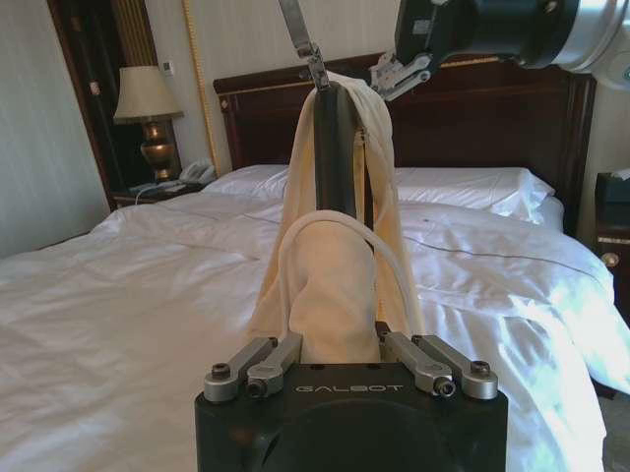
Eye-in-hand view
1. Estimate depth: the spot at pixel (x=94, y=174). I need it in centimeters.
352.7 cm
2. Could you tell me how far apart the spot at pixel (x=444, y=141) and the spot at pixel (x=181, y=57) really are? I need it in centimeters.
180.1 cm
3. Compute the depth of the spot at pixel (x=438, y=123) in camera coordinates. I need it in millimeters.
1770 mm
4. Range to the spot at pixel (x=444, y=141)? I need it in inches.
70.2 in
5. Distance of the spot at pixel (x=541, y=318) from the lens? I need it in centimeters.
72.2 cm
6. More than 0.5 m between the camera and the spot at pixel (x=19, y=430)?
yes
